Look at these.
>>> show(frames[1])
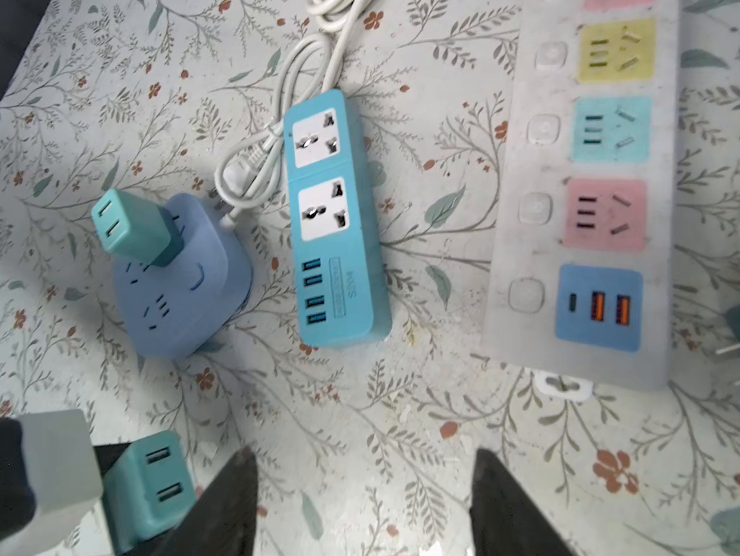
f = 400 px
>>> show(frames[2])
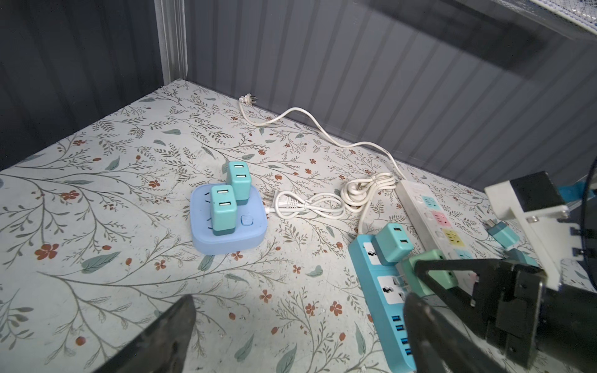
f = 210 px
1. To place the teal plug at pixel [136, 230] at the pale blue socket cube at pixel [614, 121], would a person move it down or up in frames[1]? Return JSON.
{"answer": "up"}
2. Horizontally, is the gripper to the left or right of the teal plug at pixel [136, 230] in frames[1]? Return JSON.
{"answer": "right"}
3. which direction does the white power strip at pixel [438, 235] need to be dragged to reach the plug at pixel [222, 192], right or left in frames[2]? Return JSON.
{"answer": "left"}
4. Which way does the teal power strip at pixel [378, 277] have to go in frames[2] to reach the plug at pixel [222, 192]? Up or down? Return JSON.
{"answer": "up"}
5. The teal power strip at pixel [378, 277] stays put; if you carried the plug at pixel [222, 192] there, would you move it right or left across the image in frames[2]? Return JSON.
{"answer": "right"}
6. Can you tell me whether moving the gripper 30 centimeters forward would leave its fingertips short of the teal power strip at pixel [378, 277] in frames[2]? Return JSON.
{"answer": false}
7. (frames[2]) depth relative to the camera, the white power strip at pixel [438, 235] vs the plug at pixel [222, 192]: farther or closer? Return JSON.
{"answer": "farther"}
